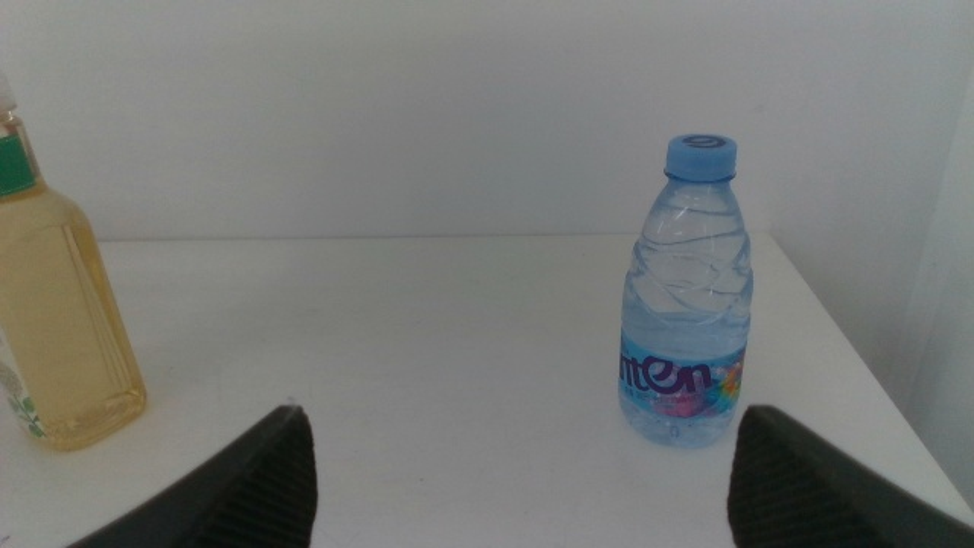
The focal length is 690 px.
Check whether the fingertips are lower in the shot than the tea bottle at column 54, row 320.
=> Yes.
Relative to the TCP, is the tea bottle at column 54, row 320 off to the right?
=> no
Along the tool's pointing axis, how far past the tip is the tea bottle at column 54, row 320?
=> Something like 23.1 centimeters.
